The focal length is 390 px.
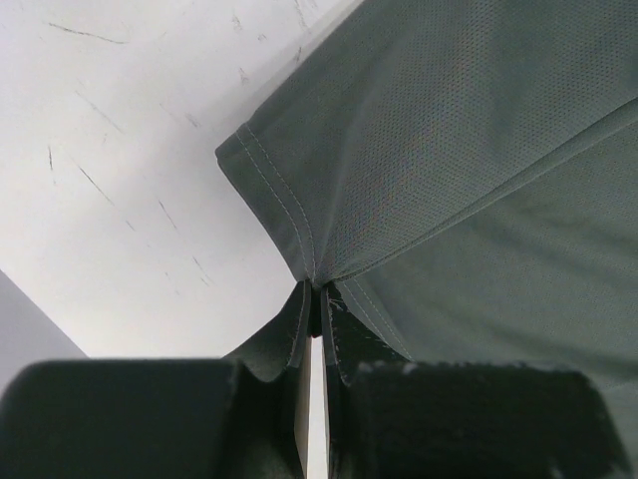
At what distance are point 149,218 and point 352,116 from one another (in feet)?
0.44

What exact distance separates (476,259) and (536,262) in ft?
0.10

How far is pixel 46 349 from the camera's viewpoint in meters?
0.31

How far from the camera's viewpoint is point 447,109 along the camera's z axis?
0.17 meters

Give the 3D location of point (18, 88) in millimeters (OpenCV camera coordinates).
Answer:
(-168, -87, 215)

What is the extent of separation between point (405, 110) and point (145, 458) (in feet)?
0.57

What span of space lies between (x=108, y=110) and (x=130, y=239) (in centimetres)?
7.7

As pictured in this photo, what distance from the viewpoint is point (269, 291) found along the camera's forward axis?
23.8 cm

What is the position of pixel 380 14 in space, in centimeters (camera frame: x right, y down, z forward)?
(2.5, -9.8, 16.4)

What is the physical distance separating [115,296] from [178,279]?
56 mm

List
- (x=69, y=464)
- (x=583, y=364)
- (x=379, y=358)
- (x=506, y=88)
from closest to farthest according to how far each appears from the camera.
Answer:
1. (x=69, y=464)
2. (x=379, y=358)
3. (x=506, y=88)
4. (x=583, y=364)

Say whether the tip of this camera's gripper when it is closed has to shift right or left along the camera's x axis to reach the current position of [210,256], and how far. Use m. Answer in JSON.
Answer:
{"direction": "left", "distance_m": 0.065}

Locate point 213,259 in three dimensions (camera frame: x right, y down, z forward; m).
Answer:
(-0.065, 0.009, 0.237)

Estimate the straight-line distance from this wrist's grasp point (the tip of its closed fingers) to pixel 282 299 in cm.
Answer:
9.3

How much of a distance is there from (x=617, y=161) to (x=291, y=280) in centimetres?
17.1

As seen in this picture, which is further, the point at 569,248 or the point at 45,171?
the point at 45,171

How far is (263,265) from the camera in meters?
0.23

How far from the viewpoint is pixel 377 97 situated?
0.18 m

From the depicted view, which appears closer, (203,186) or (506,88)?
(506,88)

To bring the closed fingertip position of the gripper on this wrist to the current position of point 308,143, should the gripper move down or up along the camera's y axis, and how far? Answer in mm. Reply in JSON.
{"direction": "up", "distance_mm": 68}

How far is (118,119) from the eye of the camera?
8.28 inches

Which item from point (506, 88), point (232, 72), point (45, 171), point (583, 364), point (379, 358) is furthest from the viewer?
point (45, 171)

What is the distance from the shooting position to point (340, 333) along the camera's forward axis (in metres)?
0.09

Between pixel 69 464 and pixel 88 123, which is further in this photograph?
pixel 88 123

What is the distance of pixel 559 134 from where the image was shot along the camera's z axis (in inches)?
6.64

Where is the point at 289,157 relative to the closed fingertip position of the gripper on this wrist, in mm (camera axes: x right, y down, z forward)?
(-14, -62, 48)

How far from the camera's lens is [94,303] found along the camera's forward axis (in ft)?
0.90
